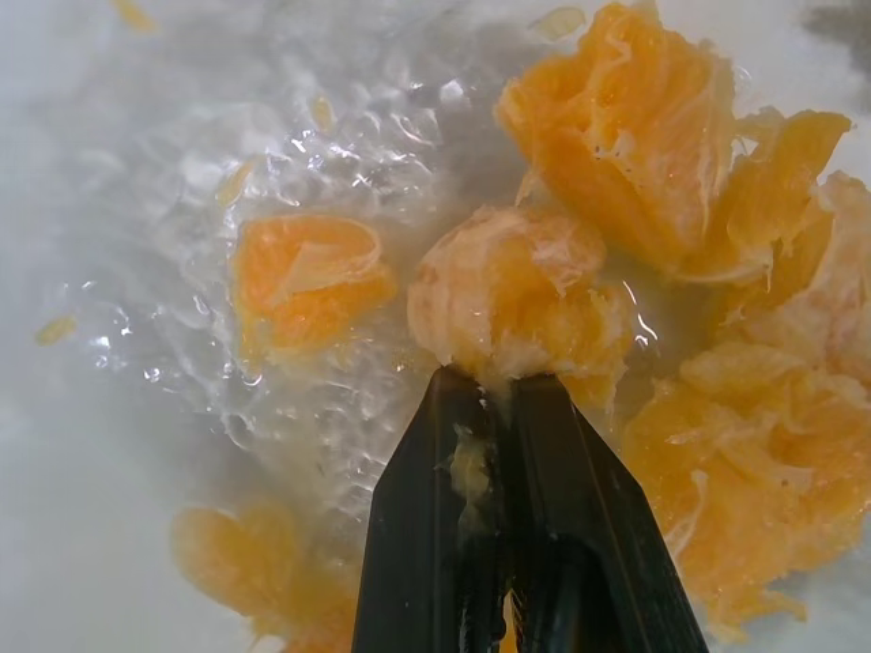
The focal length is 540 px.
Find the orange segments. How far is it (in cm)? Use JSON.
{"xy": [520, 297], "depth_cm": 8.2}
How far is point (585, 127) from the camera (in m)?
0.082
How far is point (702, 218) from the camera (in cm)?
8.8
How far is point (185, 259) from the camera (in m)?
0.109
